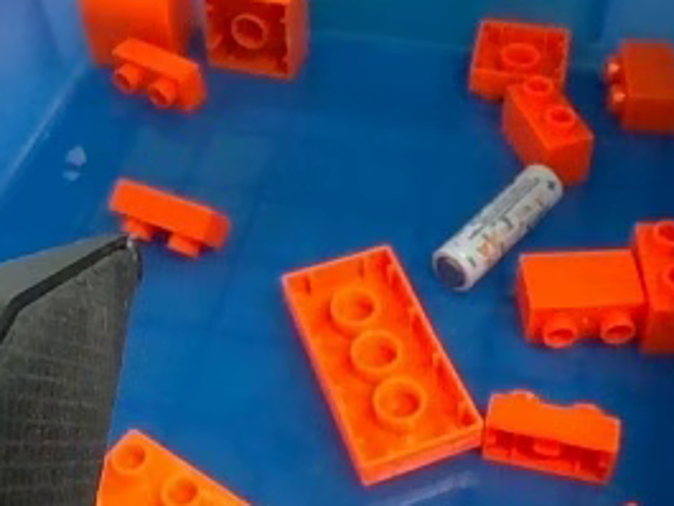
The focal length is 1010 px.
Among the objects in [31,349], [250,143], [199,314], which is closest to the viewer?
[31,349]

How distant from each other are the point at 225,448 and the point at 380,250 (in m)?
0.062

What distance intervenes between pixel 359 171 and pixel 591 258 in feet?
0.253

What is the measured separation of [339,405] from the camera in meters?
0.223

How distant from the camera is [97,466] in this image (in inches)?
3.58

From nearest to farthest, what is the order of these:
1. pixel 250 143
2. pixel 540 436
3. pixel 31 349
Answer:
1. pixel 31 349
2. pixel 540 436
3. pixel 250 143

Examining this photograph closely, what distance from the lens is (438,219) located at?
0.279 metres

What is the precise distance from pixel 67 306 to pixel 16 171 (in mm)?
225

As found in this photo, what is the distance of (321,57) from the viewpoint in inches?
13.08

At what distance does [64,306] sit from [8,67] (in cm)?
22.7

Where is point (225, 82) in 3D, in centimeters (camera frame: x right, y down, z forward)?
(-3.6, -5.5, 32.4)

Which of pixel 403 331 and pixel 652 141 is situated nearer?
pixel 403 331

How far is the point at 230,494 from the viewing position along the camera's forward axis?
0.210 meters

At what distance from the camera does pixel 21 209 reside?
11.26 inches

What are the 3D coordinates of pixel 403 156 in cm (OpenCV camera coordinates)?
(2.0, -2.9, 29.8)

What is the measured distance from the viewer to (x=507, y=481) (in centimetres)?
22.2

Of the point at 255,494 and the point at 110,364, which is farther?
the point at 255,494

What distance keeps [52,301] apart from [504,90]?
23.1cm

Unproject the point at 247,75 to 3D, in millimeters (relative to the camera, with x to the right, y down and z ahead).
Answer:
(-29, -58, 326)

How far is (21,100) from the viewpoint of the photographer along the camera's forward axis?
29.7cm

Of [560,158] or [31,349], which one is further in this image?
[560,158]

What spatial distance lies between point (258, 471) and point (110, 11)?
6.41 inches

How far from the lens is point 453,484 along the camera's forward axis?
0.727 ft
